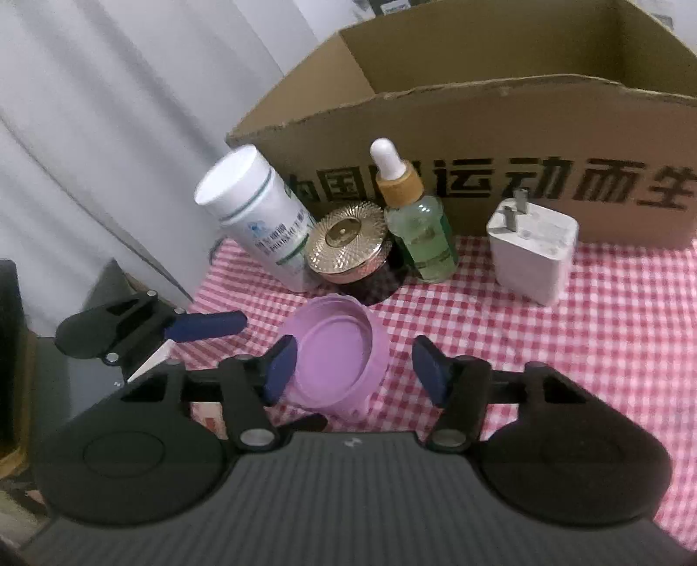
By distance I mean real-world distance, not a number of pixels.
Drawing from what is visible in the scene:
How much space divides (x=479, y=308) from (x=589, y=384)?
7.6cm

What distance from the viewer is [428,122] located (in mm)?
137

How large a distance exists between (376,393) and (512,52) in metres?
0.329

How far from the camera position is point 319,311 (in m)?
0.177

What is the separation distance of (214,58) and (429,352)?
1.422m

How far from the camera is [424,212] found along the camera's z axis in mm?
156

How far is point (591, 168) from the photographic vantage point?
0.388 ft

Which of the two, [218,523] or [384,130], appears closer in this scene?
[218,523]

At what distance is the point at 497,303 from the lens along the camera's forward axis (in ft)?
0.562

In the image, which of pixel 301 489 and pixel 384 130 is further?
pixel 384 130

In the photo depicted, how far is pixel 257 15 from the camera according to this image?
3.492 feet

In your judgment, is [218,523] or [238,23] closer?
[218,523]

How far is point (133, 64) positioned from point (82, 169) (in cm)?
42.4

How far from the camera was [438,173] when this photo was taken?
0.165m

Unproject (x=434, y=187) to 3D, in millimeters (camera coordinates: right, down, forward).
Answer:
(45, -51, 176)

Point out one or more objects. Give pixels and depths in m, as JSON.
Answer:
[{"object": "dropper bottle", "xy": [417, 227], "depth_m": 0.159}, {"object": "cardboard box", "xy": [500, 109], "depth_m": 0.115}, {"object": "purple lid", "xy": [335, 348], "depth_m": 0.164}]

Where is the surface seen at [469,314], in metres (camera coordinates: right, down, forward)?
(0.065, 0.020, 0.176)

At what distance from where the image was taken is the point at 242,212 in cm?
17.8
